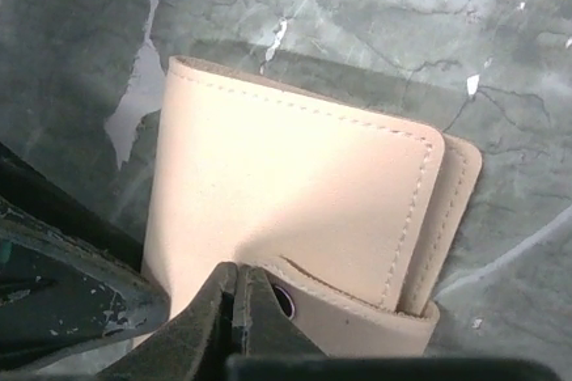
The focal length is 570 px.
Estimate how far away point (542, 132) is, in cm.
12.8
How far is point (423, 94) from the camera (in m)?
0.13
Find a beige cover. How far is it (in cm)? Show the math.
Pixel: (313, 187)
Opposite edges: (154, 179), (443, 261)
Apparent span = √((443 − 154)² + (261 − 179)²) = 300 px
Real span ≈ 7.9 cm
Depth = focal length × real span ÷ apparent span = 570 × 7.9 ÷ 300 = 15.0 cm
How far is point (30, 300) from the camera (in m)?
0.14
